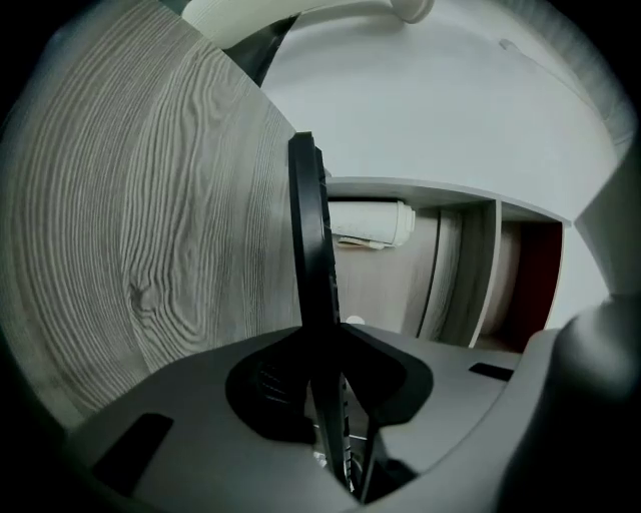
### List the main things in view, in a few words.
Grey panel, white surface, shelf compartments, pale roll, black gripper

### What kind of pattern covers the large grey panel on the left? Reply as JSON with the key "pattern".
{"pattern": "wood grain"}

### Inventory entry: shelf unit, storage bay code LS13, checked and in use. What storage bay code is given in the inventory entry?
LS13

### Can you tell how far the point at (310,234) is from the camera in centimeters? Roughly is fine. Format: JSON
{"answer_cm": 9}

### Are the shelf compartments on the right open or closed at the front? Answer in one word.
Open

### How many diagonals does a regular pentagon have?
A regular pentagon has five diagonals.

